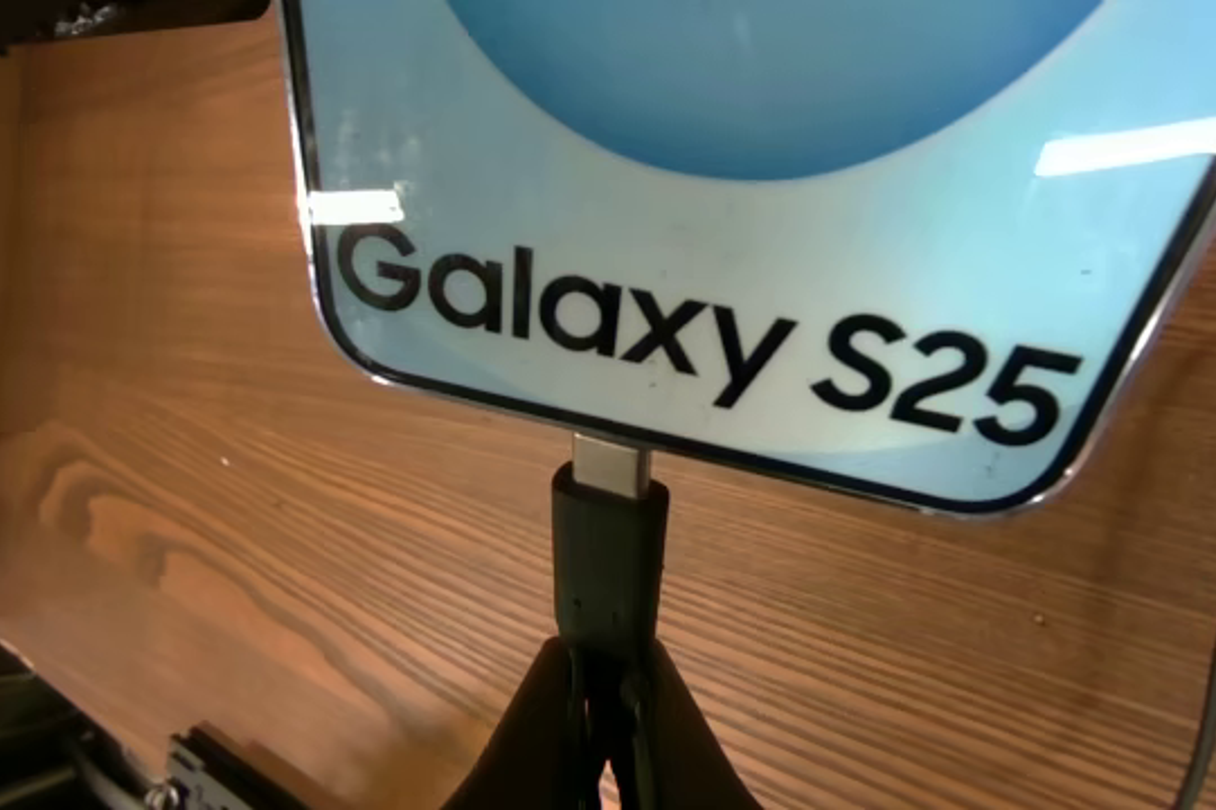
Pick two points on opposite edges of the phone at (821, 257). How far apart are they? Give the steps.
Actual size ≈ 7.1 cm
Edges: (309, 257), (1199, 257)
Apparent size = 1199 - 309 = 890 px
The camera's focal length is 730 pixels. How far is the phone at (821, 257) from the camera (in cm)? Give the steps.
Distance from the camera = focal length * actual size / apparent size = 730 * 7.1 / 890 = 5.8 cm
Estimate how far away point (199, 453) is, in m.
0.53
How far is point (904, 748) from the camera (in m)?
0.28
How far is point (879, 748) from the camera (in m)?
0.28
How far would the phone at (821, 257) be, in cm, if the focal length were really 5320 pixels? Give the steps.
Distance from the camera = focal length * actual size / apparent size = 5320 * 7.1 / 890 = 42.4 cm
